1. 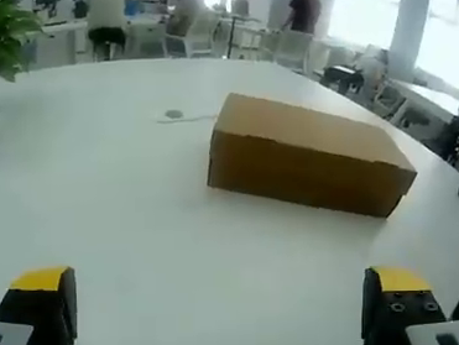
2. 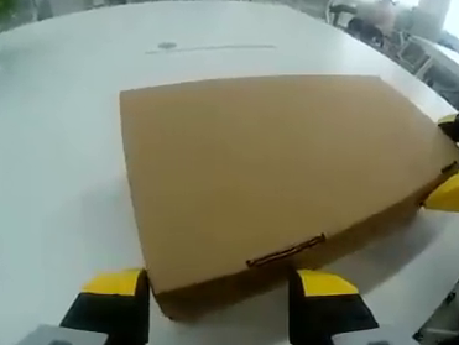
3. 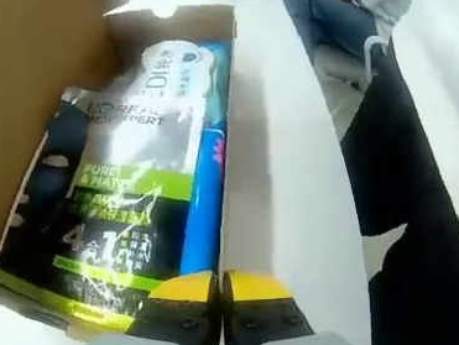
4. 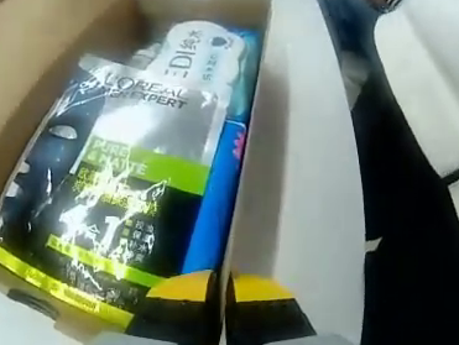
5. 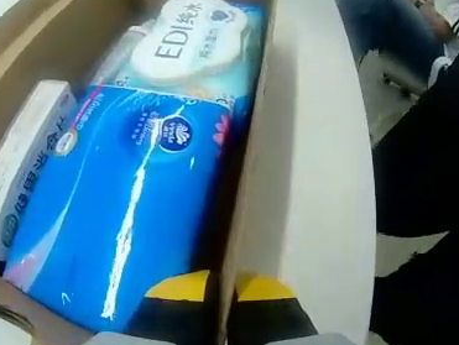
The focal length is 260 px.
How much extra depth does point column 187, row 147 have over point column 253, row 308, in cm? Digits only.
4.7
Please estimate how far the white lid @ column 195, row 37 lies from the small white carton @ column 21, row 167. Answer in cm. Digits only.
13.8
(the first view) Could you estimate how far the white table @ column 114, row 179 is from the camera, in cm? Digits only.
34.8
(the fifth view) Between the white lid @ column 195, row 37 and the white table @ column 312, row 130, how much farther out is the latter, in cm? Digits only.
5.3
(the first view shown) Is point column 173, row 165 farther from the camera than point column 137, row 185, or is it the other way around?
point column 173, row 165
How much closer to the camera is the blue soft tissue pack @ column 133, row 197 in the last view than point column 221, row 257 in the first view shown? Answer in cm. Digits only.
16.2
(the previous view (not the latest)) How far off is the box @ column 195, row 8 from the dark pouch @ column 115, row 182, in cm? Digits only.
20.6
